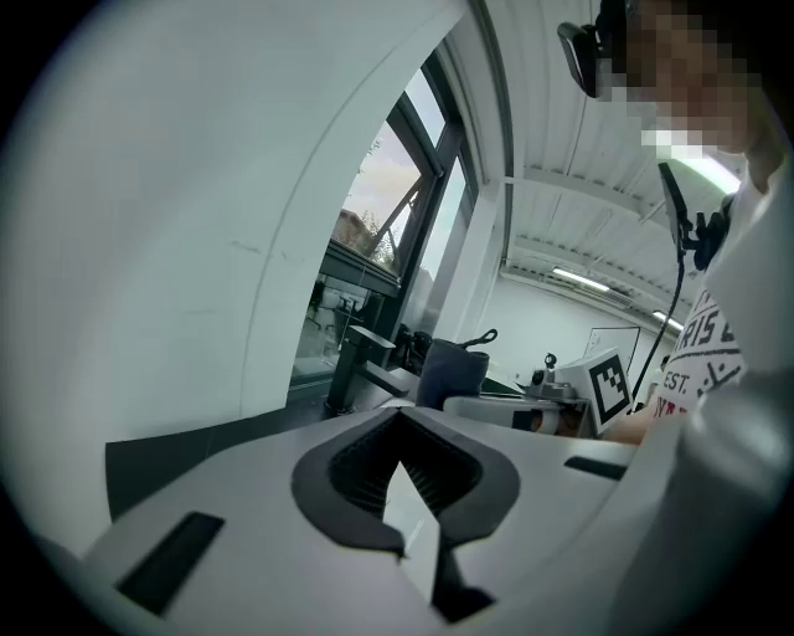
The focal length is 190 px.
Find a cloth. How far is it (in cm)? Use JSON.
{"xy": [450, 372], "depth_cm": 15.6}
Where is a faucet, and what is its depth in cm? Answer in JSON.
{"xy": [359, 359], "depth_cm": 35.3}
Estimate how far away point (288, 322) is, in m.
0.30
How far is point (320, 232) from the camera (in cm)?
30.1
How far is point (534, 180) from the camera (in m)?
1.51
